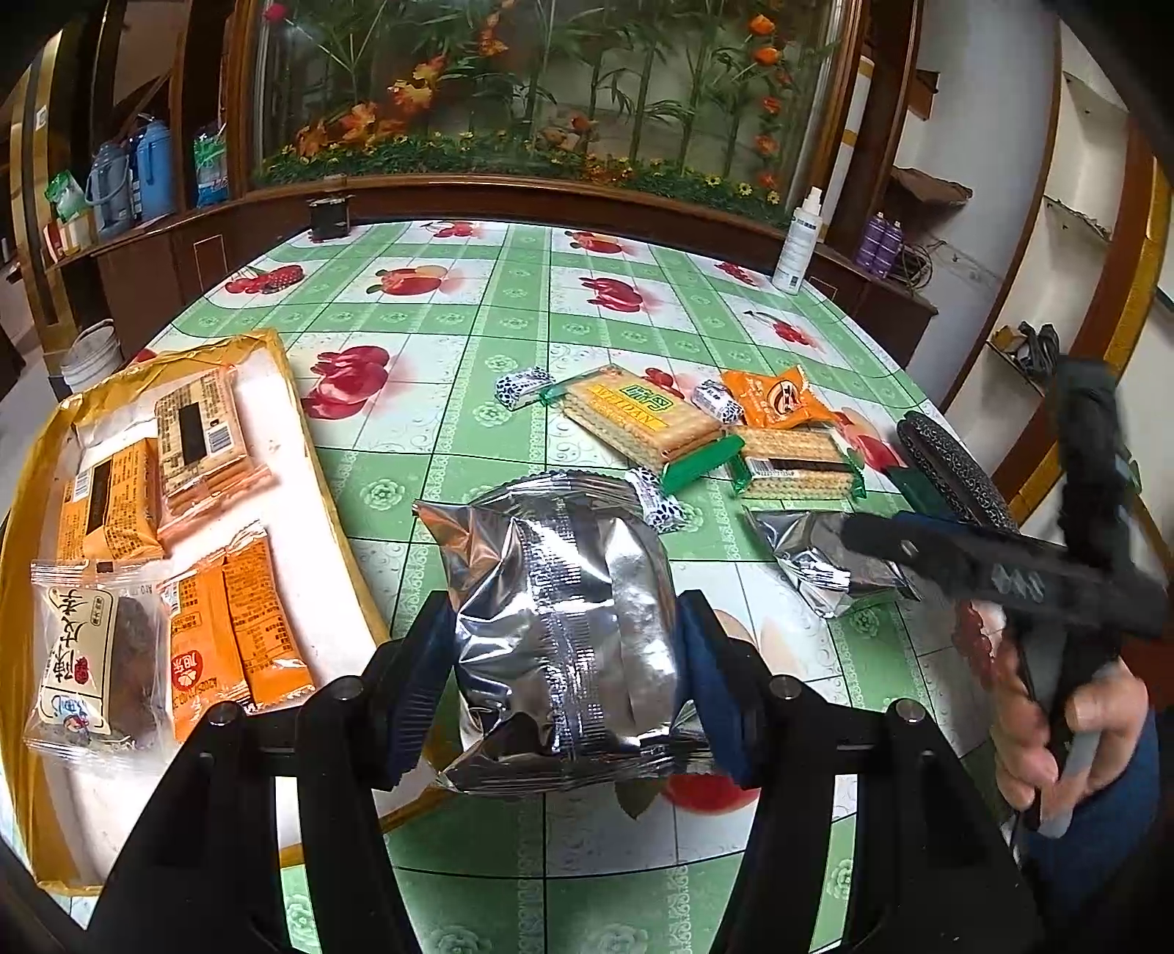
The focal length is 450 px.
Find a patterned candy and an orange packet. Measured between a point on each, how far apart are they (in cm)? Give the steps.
Patterned candy: at (515, 389), depth ≈ 26.0 cm
Orange packet: at (275, 667), depth ≈ 12.6 cm
Offset across the image ≈ 14.0 cm
Depth offset = 26.0 - 12.6 = 13.4 cm
Total distance = √(offset across the image² + depth offset²) = √(14.0² + 13.4²) = 19.4 cm
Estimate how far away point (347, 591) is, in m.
0.167
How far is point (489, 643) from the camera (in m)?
0.101
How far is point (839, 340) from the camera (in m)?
0.478
